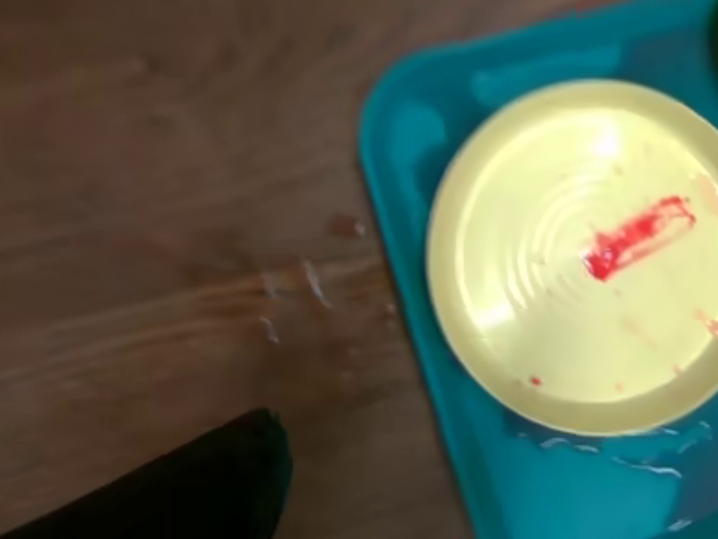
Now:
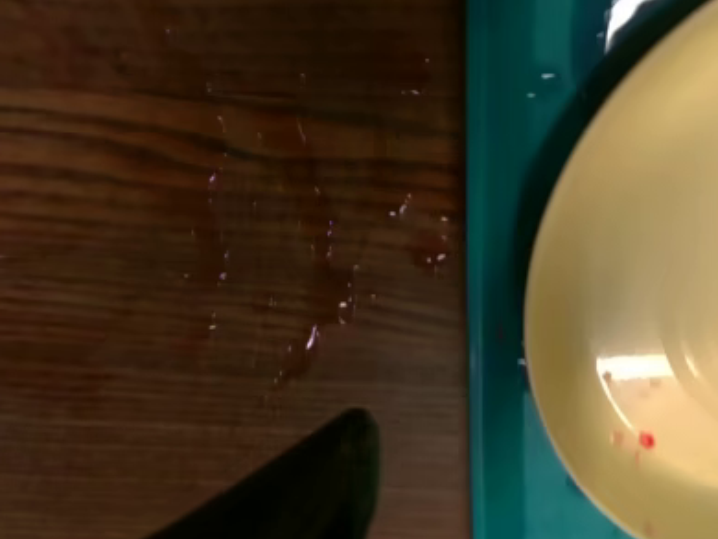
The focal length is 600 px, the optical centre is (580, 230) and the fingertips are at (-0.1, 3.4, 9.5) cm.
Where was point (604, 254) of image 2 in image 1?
[466, 278]
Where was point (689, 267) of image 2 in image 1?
[511, 271]
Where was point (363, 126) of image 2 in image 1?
[335, 261]
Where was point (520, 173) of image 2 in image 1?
[415, 259]
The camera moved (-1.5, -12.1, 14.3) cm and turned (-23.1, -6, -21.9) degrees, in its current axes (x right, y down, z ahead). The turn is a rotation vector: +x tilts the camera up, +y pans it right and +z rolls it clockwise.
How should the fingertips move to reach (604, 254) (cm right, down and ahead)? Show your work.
In image 1: (466, 278)
Lens distortion: small
Without the rotation = (466, 278) rotated by (23.1, 6, 21.9) degrees = (562, -1)
Shift in y = -1 - 254 = -255 px
Pixels from centre = -1 - 230 = -231 px
Depth = (focal length * move down - pixels from centre * move ahead) / shift = (600 * (-12.1) - (-231) * 14.3) / (-255) = (-7260 - (-3303.3)) / (-255) = -3956.7 / (-255) = 15.5 cm
Right of the camera = (x - centre x) * depth / focal length = (604 - 580) * 15.5 / 600 = 0.6 cm
Down from the camera = (y - centre y) * depth / focal length = (254 - 230) * 15.5 / 600 = 0.6 cm
From the fingertips = (right, down, depth) - fingertips = (0.6, 0.6, 15.5) - (-0.1, 3.4, 9.5) = (0.7, -2.8, 6.0) cm
Would the fingertips close on that exact spot? no
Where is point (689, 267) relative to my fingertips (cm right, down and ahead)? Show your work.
In image 1: (511, 271)
Lens distortion: small
Without the rotation = (511, 271) rotated by (23.1, 6, 21.9) degrees = (608, 9)
Shift in y = 9 - 267 = -258 px
Pixels from centre = 9 - 230 = -221 px
Depth = (focal length * move down - pixels from centre * move ahead) / shift = (600 * (-12.1) - (-221) * 14.3) / (-258) = (-7260 - (-3160.3)) / (-258) = -4099.7 / (-258) = 15.9 cm
Right of the camera = (x - centre x) * depth / focal length = (689 - 580) * 15.9 / 600 = 2.9 cm
Down from the camera = (y - centre y) * depth / focal length = (267 - 230) * 15.9 / 600 = 1.0 cm
From the fingertips = (right, down, depth) - fingertips = (2.9, 1.0, 15.9) - (-0.1, 3.4, 9.5) = (3.0, -2.4, 6.4) cm
Would the fingertips close on that exact spot? no
